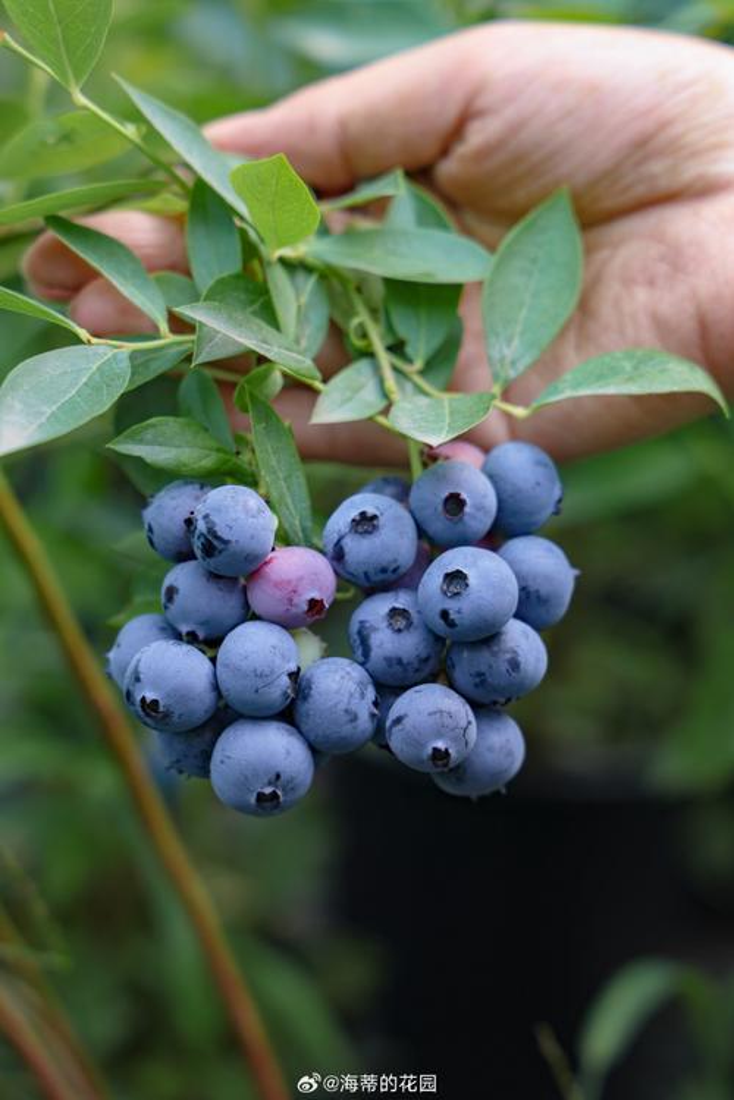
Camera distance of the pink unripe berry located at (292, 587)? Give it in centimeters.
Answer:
roughly 33.4 cm
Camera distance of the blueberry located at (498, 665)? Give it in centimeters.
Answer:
roughly 33.8 cm
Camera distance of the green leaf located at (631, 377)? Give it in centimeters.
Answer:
roughly 35.6 cm
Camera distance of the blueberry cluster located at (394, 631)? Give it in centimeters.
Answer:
roughly 33.9 cm
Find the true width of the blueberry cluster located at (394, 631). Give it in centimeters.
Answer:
roughly 8.6 cm
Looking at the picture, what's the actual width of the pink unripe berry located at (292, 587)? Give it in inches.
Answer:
roughly 0.6 in
